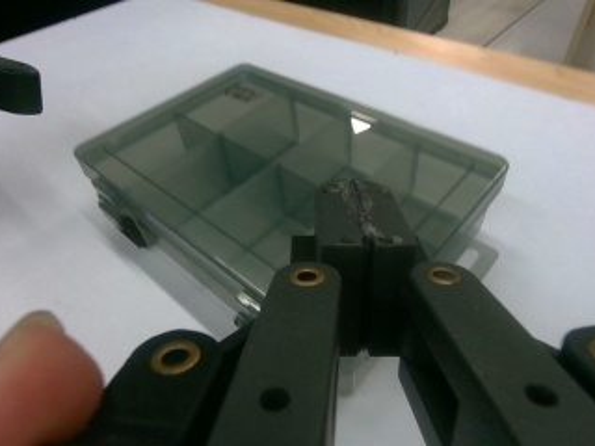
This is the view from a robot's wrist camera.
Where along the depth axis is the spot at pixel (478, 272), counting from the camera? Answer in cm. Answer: 17 centimeters
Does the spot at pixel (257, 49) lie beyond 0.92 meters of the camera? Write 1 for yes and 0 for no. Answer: 0
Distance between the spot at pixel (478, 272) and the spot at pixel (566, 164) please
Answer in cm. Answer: 15 centimeters
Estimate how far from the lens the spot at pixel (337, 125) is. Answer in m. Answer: 0.24 meters
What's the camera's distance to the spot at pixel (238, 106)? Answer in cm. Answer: 27 centimeters
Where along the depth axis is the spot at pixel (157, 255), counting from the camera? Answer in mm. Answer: 236 millimeters
